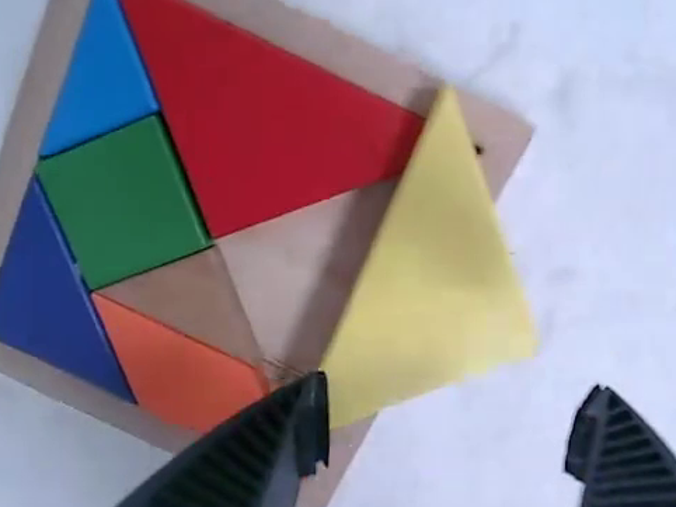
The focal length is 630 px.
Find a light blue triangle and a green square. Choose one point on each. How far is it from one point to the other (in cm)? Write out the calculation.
Light blue triangle: at (101, 79), depth: about 15.3 cm
Green square: at (122, 204), depth: about 16.2 cm
Difference across the image: about 2.9 cm
Depth difference = 16.2 - 15.3 = 0.9 cm
Total distance = sqrt(difference across the image^2 + depth difference^2) = sqrt(2.9^2 + 0.9^2) = 3.0 cm
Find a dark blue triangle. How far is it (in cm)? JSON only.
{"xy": [35, 291], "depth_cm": 17.3}
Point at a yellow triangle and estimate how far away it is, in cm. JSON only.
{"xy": [429, 281], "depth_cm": 15.9}
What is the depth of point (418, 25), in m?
0.15
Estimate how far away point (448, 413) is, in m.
0.18
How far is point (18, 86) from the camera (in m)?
0.16
